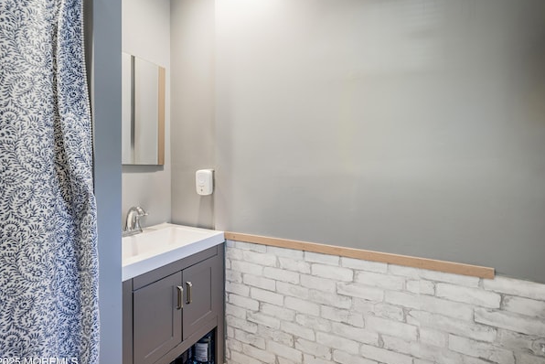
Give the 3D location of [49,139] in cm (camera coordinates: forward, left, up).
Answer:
(94, 72, 14)

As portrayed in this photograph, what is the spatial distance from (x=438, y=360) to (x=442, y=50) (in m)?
1.45

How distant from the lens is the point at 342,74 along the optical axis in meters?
1.52

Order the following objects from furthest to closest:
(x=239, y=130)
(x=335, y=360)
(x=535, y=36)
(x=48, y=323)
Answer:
(x=239, y=130) → (x=335, y=360) → (x=535, y=36) → (x=48, y=323)

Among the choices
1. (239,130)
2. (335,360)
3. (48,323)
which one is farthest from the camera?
(239,130)

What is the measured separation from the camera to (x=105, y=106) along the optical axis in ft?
3.47

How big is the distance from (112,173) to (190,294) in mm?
865

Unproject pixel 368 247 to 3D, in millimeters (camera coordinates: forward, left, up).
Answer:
(1475, -502, -343)

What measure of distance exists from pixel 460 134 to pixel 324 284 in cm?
102

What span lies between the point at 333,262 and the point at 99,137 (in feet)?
4.09

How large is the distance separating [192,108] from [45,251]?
4.53ft

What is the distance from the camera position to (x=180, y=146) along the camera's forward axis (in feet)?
7.00

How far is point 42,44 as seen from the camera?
3.06 ft

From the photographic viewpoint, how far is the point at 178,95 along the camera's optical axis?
213cm

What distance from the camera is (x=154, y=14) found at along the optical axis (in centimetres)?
206

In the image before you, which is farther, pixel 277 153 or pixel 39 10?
pixel 277 153

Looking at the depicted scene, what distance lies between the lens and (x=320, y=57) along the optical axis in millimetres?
1583

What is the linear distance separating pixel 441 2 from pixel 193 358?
2.47 m

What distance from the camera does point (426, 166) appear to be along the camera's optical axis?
52.5 inches

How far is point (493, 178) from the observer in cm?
121

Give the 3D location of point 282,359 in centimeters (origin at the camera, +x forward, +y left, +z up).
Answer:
(172, -6, -108)

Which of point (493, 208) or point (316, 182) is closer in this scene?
point (493, 208)

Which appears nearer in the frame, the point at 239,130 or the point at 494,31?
the point at 494,31
